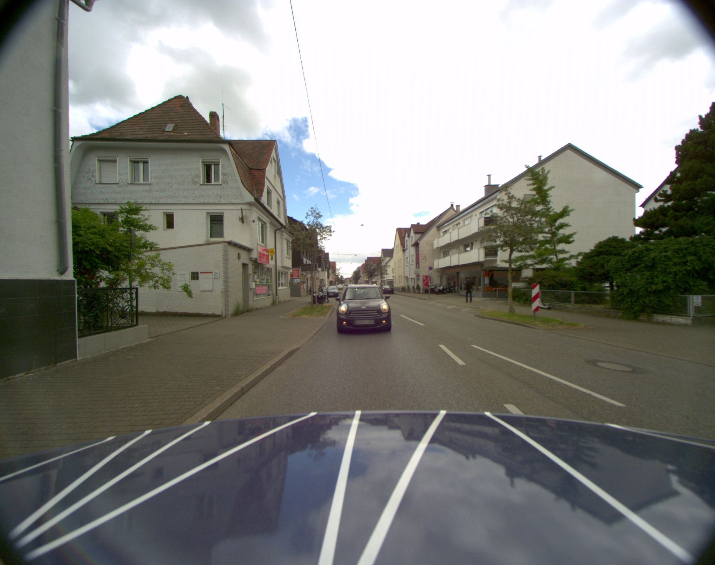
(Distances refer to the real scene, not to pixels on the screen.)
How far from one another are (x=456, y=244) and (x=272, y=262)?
2184 cm

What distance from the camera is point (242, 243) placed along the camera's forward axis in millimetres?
13810

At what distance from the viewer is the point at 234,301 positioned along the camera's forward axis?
471 inches

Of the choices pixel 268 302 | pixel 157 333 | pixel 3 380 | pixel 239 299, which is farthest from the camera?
pixel 268 302

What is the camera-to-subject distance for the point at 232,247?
11888 millimetres

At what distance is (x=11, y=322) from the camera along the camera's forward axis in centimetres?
392

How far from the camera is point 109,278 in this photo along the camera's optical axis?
6.25 meters

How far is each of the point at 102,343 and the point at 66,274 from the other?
1.67 m

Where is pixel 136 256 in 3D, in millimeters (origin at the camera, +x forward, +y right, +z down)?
(6710, -5941, -771)

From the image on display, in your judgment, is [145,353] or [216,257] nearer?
[145,353]

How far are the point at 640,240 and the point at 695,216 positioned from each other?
5.36 feet

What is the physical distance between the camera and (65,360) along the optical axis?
4.63 m

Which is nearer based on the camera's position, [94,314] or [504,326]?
[94,314]

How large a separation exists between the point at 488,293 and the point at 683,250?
1646 cm

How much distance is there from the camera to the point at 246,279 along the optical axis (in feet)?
45.2

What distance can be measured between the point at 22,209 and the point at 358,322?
7.12 m

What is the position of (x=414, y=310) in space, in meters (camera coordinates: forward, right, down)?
(15.06, 3.33, 1.52)

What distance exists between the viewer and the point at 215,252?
1174 centimetres

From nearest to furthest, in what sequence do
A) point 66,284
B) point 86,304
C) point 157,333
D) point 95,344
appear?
point 66,284, point 95,344, point 86,304, point 157,333

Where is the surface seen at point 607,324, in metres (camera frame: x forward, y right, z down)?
(9.05, 8.95, 1.41)

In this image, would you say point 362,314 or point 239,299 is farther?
point 239,299

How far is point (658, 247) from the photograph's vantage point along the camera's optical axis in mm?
8903

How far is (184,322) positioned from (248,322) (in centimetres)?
263
